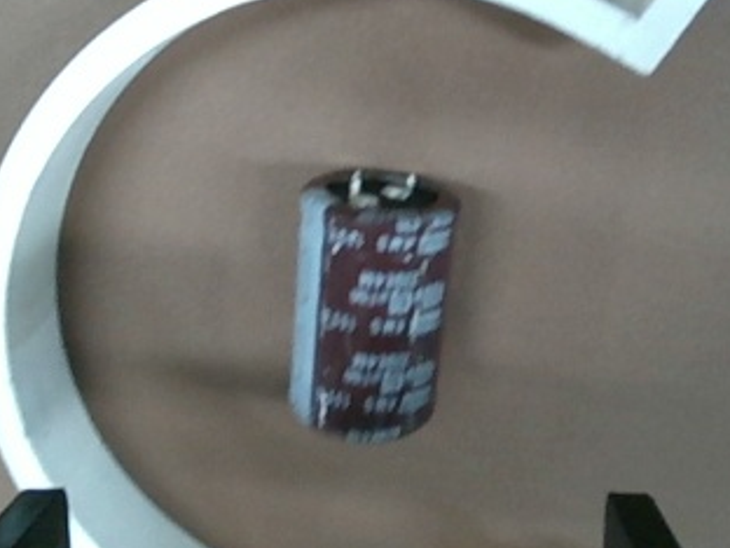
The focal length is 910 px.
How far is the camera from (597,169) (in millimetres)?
181

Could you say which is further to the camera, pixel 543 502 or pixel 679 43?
pixel 543 502

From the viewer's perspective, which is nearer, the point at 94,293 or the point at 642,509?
the point at 642,509

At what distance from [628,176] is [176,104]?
92mm

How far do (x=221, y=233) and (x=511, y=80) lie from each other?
0.068m

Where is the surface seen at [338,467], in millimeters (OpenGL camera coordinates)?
(-6, -44, -212)

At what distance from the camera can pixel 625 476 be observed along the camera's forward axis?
20.8 centimetres

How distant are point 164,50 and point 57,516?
0.288 feet

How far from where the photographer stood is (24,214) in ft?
0.550

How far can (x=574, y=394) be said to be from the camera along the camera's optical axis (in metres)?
0.201

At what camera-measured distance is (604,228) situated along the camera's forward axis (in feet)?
0.608

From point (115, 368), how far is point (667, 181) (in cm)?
12.6

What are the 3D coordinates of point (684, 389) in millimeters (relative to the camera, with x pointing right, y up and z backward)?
(70, -25, -198)

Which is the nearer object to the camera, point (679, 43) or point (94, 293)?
point (679, 43)

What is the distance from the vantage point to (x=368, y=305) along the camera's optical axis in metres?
0.165

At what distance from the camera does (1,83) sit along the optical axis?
7.19 inches

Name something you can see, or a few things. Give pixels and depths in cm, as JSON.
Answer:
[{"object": "electrolytic capacitor", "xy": [380, 303], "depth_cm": 16.4}, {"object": "white curved clip", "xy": [19, 307], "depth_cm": 18.2}]

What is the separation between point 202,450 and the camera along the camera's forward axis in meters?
0.213
